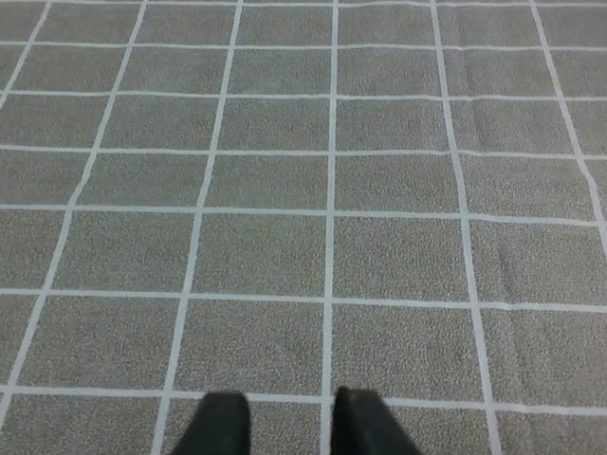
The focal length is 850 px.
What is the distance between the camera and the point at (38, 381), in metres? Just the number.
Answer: 0.258
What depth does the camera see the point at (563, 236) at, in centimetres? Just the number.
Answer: 30.7
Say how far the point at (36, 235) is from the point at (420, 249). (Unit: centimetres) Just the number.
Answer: 13.7
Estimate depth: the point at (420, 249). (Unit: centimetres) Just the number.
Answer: 30.1
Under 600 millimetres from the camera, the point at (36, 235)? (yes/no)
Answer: yes
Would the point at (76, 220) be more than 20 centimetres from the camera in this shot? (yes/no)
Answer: yes
